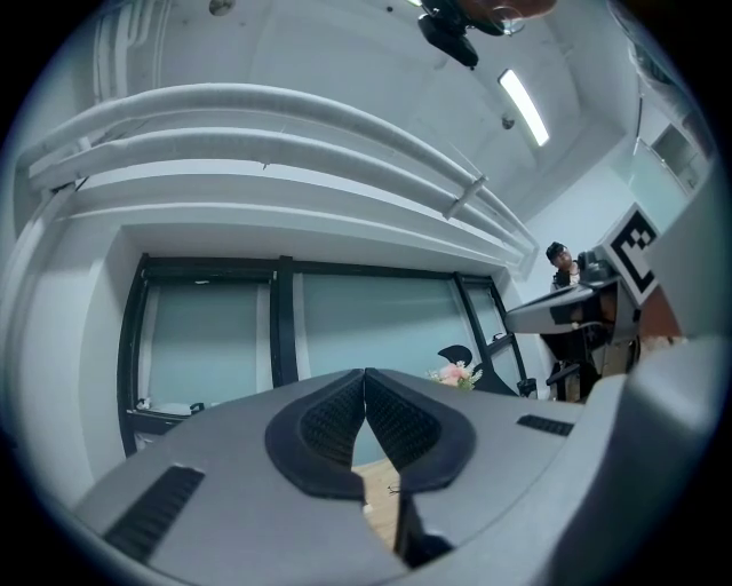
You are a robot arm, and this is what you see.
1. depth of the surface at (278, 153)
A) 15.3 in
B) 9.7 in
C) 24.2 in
C
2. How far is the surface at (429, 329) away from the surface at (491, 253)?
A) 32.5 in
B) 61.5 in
B
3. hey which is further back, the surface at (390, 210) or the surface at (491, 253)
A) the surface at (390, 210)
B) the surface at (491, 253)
B
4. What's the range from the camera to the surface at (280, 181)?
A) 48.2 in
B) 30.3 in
B
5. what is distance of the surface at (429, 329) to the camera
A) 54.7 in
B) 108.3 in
A
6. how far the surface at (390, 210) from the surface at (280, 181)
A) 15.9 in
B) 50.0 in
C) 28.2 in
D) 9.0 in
C
